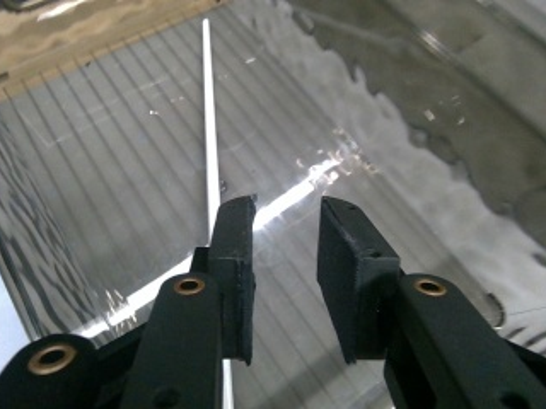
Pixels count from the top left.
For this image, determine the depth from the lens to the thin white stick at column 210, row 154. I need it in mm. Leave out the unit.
193
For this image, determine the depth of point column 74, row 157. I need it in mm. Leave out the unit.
186
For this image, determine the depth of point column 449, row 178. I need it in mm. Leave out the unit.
201
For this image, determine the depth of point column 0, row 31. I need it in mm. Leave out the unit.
191
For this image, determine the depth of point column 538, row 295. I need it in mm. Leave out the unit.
181
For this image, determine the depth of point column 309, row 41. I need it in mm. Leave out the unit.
228
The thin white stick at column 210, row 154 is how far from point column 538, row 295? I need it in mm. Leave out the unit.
174
